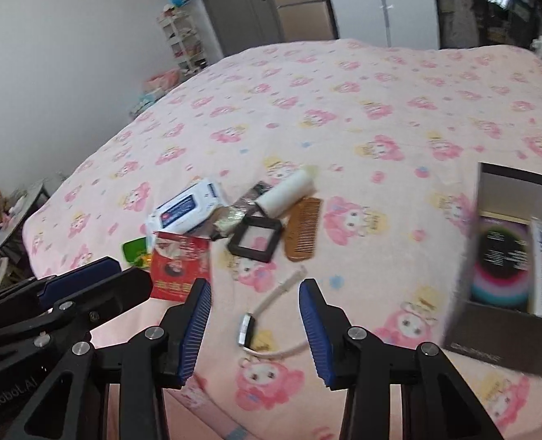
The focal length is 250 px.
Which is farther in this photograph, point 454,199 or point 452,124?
point 452,124

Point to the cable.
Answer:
(246,331)

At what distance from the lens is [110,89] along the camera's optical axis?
1647 millimetres

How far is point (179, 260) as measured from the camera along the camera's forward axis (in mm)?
343

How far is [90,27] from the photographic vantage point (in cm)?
125.4

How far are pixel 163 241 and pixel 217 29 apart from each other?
292.9 centimetres

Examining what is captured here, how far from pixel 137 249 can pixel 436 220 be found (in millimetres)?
483

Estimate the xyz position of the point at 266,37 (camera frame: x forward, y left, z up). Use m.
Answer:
(2.138, 0.009, 1.872)

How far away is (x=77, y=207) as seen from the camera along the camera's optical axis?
1.858ft

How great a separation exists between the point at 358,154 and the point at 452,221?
213 millimetres

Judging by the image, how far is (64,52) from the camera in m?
1.176

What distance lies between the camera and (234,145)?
0.548 metres

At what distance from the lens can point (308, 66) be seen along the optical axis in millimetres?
815

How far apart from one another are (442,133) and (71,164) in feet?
7.570

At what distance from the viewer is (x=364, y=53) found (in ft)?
2.555

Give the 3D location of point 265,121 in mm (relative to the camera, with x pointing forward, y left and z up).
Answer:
(604, 10, 247)

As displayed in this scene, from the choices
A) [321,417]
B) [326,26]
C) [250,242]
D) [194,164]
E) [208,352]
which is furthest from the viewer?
[326,26]

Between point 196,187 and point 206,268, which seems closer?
point 206,268
